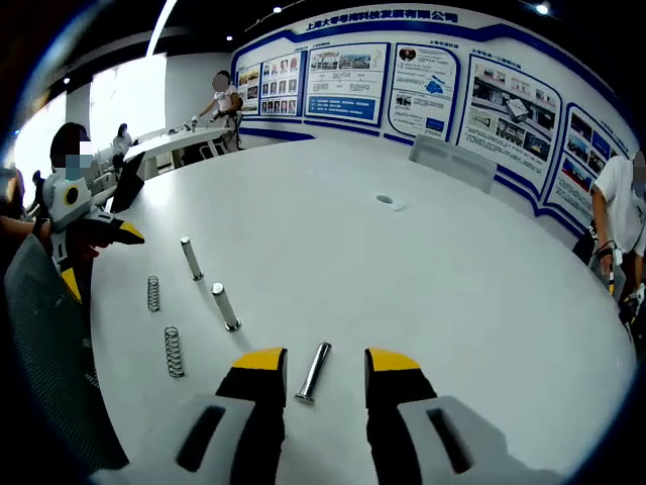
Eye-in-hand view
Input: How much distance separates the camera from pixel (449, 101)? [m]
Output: 1.382
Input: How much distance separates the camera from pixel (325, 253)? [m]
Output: 0.300
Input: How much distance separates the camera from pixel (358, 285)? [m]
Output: 0.256
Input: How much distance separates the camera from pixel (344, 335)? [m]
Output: 0.199
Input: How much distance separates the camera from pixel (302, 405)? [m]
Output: 0.139
